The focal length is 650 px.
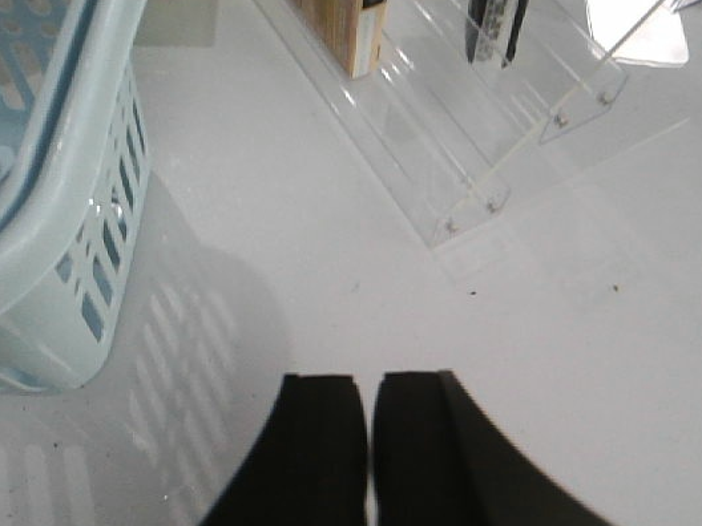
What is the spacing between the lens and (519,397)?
1.204 feet

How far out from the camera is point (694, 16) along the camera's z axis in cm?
51.6

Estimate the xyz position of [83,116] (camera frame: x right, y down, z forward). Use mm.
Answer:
(-85, -47, 210)

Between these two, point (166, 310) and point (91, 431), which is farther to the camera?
point (166, 310)

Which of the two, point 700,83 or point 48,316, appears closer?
point 48,316

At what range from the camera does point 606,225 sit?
42.1 cm

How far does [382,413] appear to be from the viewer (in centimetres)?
10.3

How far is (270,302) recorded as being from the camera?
38.5 cm

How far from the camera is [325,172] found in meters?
0.43

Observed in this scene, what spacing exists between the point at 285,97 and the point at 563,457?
0.29m

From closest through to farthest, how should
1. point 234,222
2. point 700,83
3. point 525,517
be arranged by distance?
point 525,517
point 234,222
point 700,83

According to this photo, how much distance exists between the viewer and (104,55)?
0.22m

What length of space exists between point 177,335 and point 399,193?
0.538 ft

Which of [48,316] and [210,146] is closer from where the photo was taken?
[48,316]

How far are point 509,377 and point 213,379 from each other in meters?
0.17

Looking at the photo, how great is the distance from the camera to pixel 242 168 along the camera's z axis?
0.42 meters

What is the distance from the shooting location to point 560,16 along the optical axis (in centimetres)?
50.9

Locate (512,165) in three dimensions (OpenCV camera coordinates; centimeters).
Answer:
(10.9, -6.6, 43.9)

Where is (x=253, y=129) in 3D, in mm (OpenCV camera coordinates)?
(-66, -90, 440)

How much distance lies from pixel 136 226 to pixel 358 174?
143mm

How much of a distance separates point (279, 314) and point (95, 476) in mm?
125

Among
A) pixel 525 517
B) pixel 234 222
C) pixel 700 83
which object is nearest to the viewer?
pixel 525 517

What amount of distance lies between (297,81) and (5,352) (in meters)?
0.28
